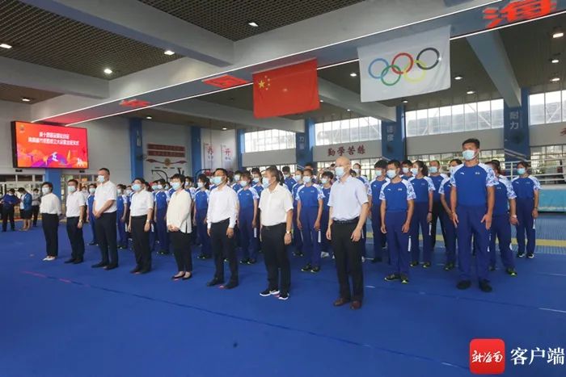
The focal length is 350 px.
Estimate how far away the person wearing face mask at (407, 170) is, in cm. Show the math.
Opposite edges: (406, 159), (406, 179)
Real size ≈ 31.5 cm
Size in pixels = 179 - 159 = 20 px
Depth = focal length · real size / size in pixels = 350 · 31.5 / 20 = 551.2 cm
